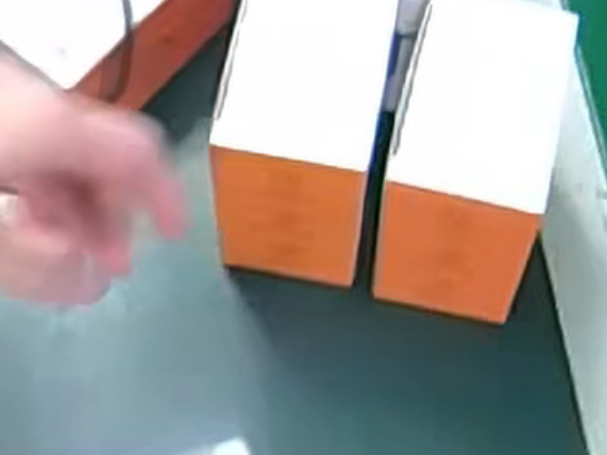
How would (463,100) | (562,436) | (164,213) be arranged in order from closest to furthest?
(164,213) → (463,100) → (562,436)

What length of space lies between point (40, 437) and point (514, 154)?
0.811ft

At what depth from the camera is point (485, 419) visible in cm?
55.4

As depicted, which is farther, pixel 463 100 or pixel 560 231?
pixel 560 231

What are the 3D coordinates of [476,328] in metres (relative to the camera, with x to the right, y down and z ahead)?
(0.080, 0.046, 0.569)

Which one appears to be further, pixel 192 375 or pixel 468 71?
pixel 192 375

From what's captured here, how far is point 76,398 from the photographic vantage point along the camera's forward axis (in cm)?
56.6

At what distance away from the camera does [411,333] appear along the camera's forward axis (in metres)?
0.571

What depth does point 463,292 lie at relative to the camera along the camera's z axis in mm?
548

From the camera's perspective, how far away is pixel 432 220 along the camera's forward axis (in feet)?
1.603

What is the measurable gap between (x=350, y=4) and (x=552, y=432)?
20.8cm

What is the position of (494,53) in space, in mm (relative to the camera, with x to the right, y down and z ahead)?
(78, -71, 499)

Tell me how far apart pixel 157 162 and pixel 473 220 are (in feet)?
0.477

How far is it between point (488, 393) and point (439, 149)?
13.5 centimetres

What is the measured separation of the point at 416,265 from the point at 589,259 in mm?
91

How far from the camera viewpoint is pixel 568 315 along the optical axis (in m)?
0.560

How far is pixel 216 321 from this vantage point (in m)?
0.576

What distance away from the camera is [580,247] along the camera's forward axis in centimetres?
57.1

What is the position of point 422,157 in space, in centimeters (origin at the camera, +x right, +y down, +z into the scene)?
(4.6, -2.7, 47.7)

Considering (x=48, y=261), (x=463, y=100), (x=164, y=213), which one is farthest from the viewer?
(x=463, y=100)

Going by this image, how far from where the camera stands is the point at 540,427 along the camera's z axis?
548 mm
